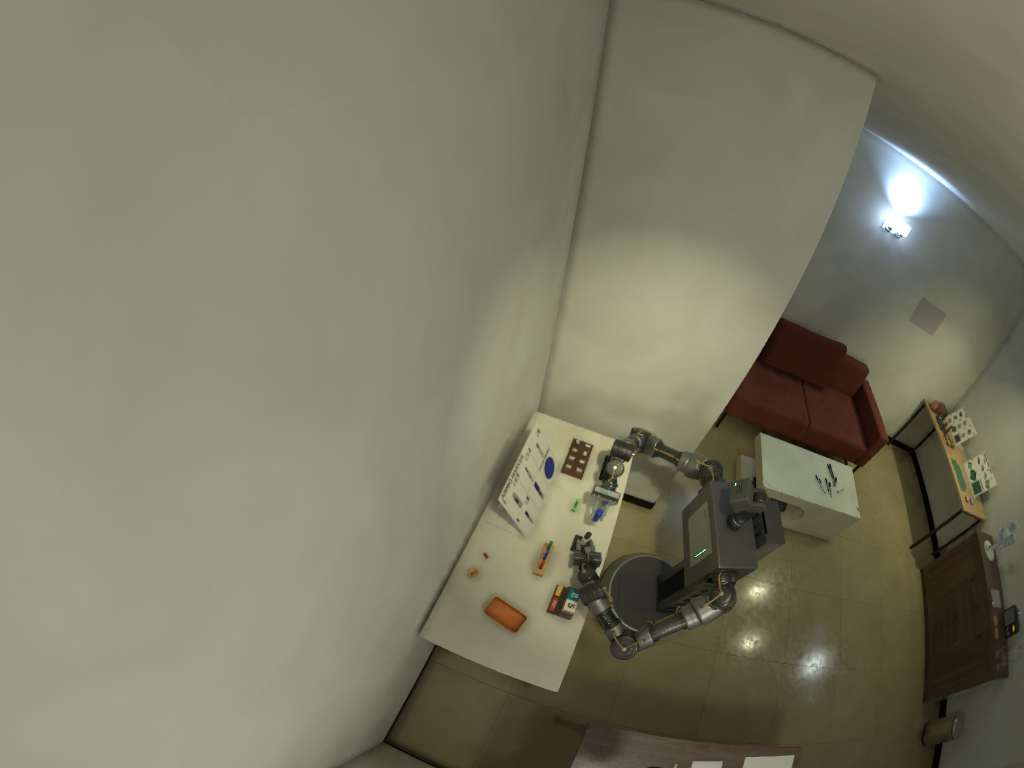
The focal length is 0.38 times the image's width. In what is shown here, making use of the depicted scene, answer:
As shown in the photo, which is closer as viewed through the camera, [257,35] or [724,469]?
[257,35]

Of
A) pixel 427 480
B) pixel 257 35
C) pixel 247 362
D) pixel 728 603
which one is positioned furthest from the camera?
pixel 728 603

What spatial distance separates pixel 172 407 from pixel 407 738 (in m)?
2.235

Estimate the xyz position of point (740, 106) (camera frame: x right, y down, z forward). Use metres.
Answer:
(0.757, -0.919, 0.898)

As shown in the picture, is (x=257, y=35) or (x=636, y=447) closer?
(x=257, y=35)

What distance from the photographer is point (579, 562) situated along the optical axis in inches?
54.49

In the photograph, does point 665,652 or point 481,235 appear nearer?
point 481,235

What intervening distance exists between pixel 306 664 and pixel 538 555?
1.136m

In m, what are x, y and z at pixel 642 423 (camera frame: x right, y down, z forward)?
(0.714, 0.216, 2.040)

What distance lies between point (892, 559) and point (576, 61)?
14.503 ft

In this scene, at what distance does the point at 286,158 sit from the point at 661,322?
1.593 meters

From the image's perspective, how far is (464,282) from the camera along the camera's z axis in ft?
2.283

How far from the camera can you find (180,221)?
0.600 ft

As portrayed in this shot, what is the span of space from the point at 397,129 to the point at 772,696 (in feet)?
10.402

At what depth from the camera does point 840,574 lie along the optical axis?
2.094 meters

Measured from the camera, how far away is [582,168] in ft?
4.194

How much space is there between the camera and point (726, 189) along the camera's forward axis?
1118 millimetres

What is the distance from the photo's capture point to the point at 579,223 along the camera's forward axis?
145.0cm

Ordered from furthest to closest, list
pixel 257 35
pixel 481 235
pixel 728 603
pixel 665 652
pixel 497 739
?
pixel 665 652
pixel 497 739
pixel 728 603
pixel 481 235
pixel 257 35

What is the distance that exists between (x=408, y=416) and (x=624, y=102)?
1.240 meters

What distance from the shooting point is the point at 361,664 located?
785 mm

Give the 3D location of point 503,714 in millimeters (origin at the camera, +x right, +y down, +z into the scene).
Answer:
(-46, 1784, 1568)

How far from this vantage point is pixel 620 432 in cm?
215.4
